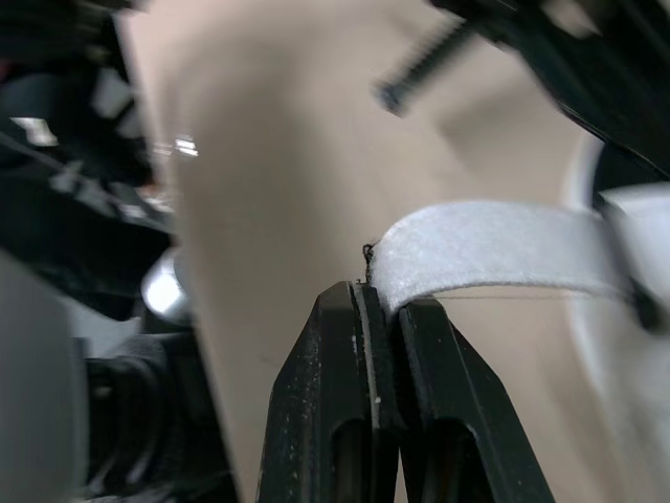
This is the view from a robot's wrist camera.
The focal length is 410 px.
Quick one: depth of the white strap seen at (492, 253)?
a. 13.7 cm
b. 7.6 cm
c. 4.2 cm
b
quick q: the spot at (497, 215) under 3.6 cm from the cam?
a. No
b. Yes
a
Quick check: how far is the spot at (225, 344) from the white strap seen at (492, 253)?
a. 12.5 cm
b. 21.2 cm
a
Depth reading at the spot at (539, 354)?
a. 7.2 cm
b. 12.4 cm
b
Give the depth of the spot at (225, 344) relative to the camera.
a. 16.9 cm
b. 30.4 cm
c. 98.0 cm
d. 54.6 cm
a
